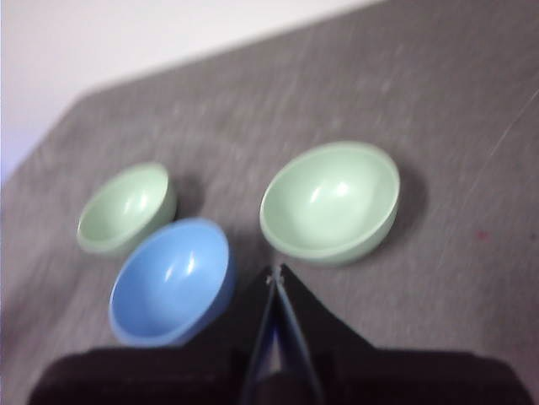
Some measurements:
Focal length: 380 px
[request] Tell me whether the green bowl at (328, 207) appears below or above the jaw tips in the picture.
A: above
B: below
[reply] A
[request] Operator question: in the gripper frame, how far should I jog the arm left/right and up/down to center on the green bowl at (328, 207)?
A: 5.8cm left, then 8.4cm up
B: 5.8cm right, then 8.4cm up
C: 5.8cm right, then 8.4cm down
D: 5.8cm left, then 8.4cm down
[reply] C
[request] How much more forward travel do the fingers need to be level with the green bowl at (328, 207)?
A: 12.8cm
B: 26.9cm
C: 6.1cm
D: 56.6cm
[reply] B
